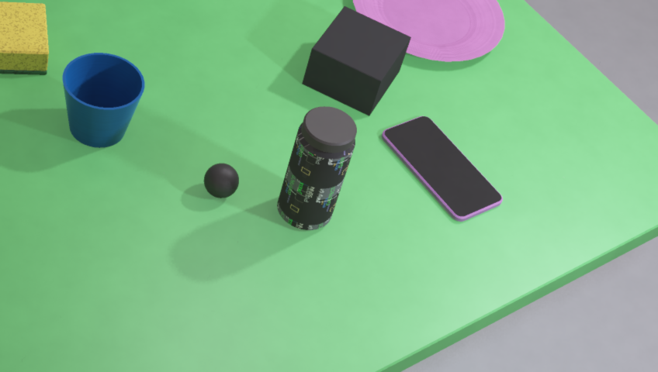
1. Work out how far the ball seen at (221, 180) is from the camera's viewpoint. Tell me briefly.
The ball seen at (221, 180) sits about 1.58 meters away.
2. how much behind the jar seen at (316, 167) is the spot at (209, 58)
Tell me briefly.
It's 0.24 meters deeper.
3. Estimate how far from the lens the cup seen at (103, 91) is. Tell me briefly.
I'd estimate 1.64 meters.
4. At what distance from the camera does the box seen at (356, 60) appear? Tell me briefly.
The box seen at (356, 60) sits about 1.72 meters away.
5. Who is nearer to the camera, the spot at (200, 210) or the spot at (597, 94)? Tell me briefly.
Should be the spot at (200, 210).
